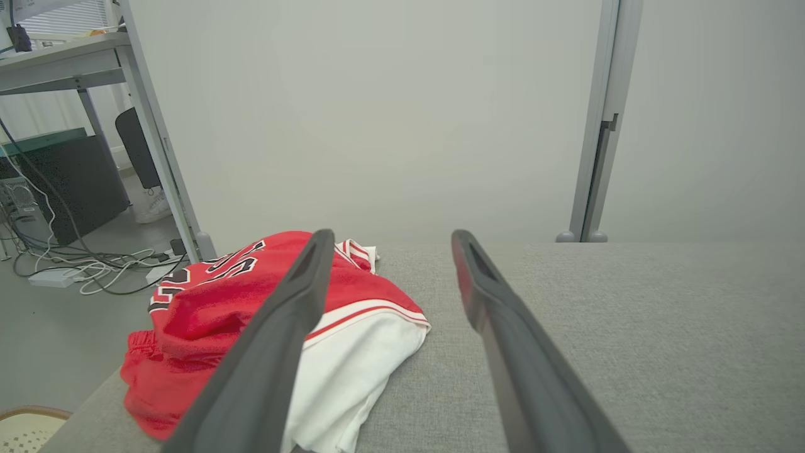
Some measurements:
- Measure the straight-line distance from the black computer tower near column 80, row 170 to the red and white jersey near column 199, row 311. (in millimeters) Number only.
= 1932
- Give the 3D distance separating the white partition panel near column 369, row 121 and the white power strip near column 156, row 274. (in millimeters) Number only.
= 1017
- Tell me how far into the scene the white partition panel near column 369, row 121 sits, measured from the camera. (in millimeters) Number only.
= 675
